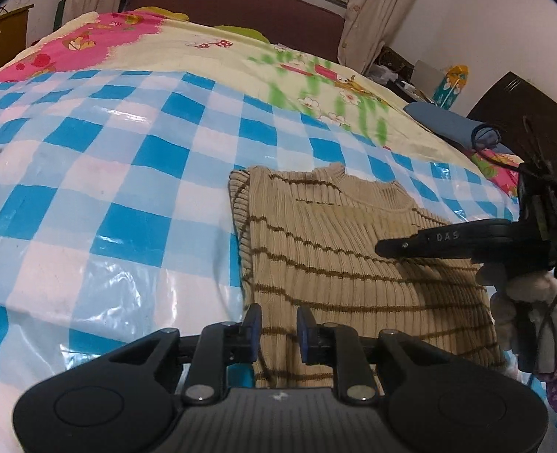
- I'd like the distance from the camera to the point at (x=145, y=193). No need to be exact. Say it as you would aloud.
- Two hundred twenty-six millimetres
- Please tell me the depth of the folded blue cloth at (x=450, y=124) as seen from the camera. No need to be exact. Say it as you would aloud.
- Eight hundred three millimetres
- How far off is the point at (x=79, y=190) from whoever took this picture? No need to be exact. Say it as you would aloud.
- One hundred ninety-two millimetres
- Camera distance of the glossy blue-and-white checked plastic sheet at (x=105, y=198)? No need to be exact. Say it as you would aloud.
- Two hundred millimetres
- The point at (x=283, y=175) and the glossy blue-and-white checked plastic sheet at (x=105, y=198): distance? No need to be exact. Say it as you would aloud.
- One hundred ninety-seven millimetres
